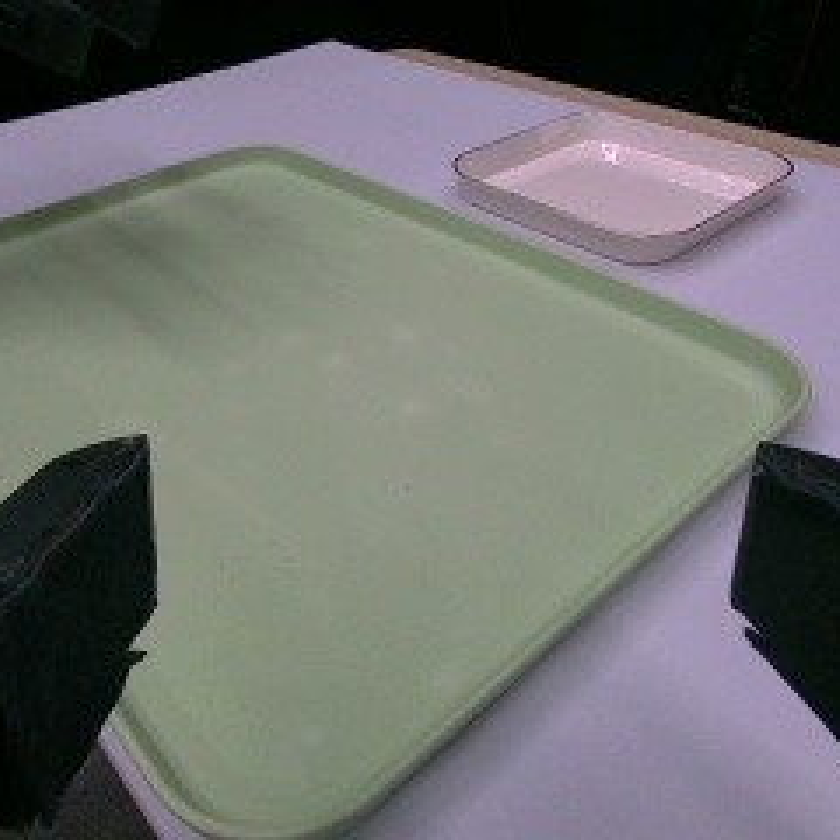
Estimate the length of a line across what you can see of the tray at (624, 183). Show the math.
Physical size ≈ 15.6 cm
Edges: (473, 150), (738, 216)
Size in pixels = √((738 - 473)² + (216 - 150)²) = 273 px
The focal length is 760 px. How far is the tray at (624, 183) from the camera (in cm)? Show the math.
Depth = focal length · physical size / size in pixels = 760 · 15.6 / 273 = 43.4 cm
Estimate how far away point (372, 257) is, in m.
0.384
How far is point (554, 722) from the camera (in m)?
0.194
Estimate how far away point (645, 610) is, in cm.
21.9
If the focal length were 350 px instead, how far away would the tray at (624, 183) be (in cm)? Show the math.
Depth = focal length · physical size / size in pixels = 350 · 15.6 / 273 = 20.0 cm
